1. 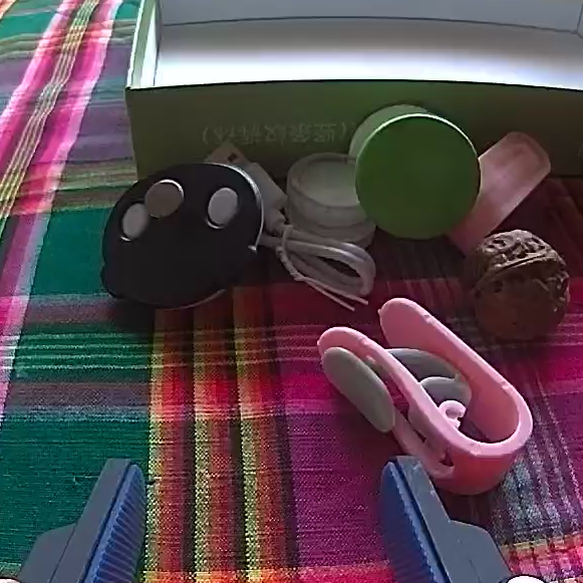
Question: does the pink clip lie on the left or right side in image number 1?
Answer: Right.

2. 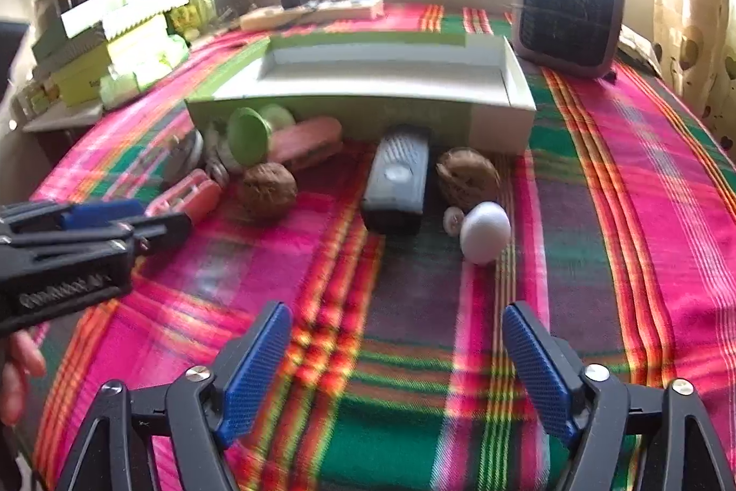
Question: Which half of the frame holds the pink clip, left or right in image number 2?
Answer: Left.

